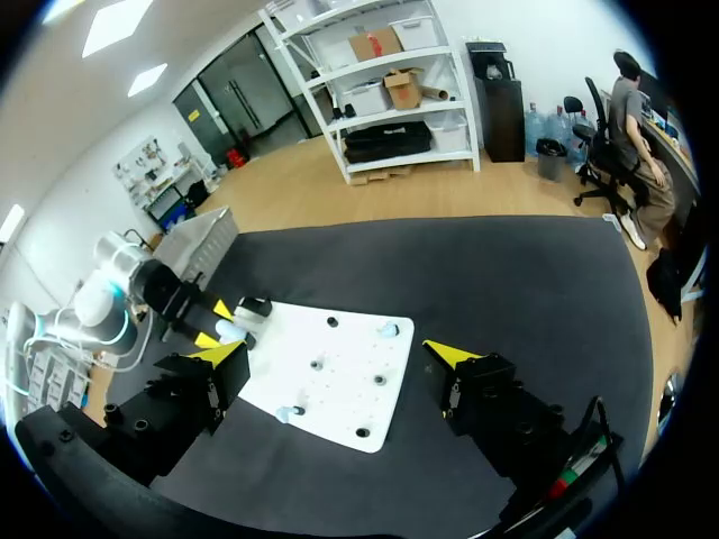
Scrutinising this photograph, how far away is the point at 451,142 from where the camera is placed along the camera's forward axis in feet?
5.01

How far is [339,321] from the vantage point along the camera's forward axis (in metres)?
0.30

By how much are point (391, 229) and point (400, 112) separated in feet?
4.81

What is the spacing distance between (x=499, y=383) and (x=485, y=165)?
203.7cm

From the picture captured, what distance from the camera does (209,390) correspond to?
0.213ft

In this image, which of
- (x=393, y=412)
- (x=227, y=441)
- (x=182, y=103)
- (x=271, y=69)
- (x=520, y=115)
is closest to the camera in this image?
(x=393, y=412)

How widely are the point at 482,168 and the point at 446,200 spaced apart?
1.693 ft

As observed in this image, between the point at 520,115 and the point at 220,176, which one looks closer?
the point at 520,115

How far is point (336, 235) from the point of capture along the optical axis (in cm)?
43.1

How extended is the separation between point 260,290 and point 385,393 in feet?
0.94

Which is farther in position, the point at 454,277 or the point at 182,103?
the point at 182,103

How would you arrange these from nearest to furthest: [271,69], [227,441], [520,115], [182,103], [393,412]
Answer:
[393,412]
[227,441]
[520,115]
[271,69]
[182,103]

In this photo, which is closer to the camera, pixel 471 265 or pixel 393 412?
pixel 393 412

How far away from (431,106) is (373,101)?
0.41m

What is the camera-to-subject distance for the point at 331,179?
226.7 cm

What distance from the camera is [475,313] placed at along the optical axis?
244 mm

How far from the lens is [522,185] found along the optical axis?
1.29m

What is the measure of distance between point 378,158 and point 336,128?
1.454 ft

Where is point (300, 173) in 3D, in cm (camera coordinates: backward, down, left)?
(-268.0, -106.4, 52.4)

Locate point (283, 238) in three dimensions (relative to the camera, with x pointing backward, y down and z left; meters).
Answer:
(-0.493, -0.050, 0.128)

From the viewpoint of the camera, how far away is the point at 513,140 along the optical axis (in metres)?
1.33

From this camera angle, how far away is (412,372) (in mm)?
231

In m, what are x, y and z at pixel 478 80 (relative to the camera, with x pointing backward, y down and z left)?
(-1.206, -1.407, -1.031)
